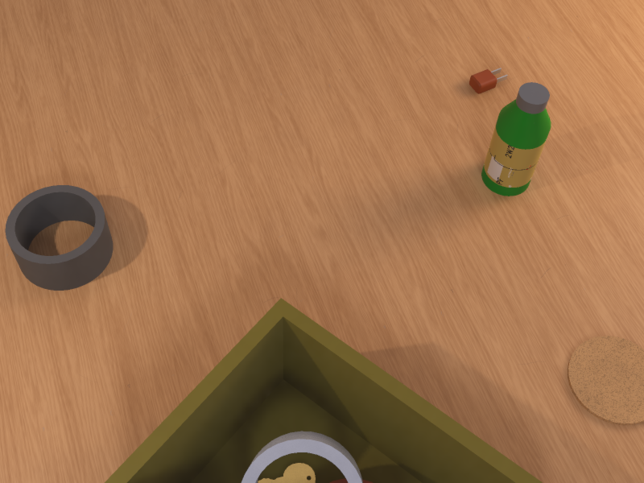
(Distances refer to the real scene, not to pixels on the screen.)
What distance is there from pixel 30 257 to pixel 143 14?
0.403 m

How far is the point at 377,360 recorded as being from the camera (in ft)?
2.612

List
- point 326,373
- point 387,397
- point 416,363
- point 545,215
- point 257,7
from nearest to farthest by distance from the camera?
1. point 387,397
2. point 326,373
3. point 416,363
4. point 545,215
5. point 257,7

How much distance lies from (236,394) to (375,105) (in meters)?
0.427

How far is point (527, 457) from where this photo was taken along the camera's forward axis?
74.7 cm

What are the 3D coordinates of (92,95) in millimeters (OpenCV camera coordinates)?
(-265, -169, 975)

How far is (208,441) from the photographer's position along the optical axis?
2.292 ft

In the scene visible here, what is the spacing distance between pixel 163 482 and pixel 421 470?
0.213 m

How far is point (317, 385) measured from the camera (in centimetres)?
73.3

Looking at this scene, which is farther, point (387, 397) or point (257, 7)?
point (257, 7)

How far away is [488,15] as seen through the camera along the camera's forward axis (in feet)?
3.540

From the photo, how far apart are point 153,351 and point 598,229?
0.476 meters

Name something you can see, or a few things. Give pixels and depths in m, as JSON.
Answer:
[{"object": "plug", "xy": [485, 80], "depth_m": 0.989}, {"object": "bottle", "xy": [518, 142], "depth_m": 0.843}]

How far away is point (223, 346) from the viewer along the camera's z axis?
2.619 ft

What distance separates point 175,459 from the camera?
65.6 centimetres

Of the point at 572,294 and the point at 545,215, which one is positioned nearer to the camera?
the point at 572,294

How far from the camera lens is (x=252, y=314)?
81.9 cm

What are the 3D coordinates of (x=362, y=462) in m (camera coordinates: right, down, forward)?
(0.035, 0.193, 0.736)
